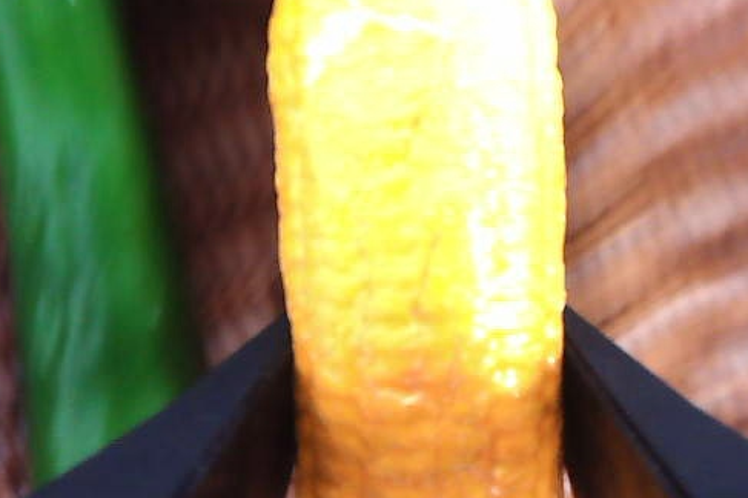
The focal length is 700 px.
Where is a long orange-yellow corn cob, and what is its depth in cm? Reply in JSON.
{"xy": [418, 231], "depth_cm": 8.9}
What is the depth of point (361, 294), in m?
0.090
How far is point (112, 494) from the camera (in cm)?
7.0
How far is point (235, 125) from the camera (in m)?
0.156
